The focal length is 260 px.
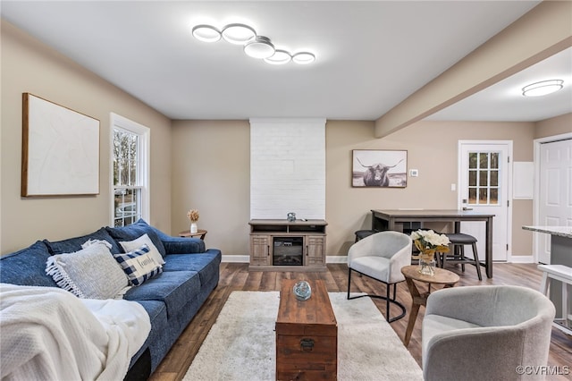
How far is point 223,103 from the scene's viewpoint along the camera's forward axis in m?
3.74

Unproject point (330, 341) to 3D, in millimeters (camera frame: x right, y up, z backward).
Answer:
(284, -968, -1692)

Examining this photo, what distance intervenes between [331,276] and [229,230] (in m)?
1.95

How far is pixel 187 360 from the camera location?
6.61 ft

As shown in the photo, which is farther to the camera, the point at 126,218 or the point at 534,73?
the point at 126,218

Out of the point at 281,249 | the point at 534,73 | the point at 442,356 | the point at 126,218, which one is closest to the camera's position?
the point at 442,356

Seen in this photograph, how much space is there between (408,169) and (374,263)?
2.50m

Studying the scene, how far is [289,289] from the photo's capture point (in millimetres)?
2320

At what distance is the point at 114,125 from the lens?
3125mm

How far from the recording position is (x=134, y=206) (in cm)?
372

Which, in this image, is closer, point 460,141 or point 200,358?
point 200,358

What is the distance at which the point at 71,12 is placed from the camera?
5.82ft

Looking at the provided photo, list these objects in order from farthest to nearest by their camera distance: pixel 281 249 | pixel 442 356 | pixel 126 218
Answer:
pixel 281 249, pixel 126 218, pixel 442 356

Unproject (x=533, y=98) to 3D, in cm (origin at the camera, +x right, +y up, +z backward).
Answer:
(331, 123, -353)

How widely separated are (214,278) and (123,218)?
4.75ft

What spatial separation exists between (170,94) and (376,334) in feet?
11.6

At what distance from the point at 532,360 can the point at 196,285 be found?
2.42 meters

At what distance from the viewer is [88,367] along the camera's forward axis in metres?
1.16

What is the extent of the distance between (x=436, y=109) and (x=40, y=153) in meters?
3.73

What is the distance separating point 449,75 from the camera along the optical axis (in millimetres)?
2557

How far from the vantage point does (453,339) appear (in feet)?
4.38

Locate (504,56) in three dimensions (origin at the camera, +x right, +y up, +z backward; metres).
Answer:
(1.58, 0.97, -1.91)

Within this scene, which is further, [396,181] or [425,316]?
[396,181]
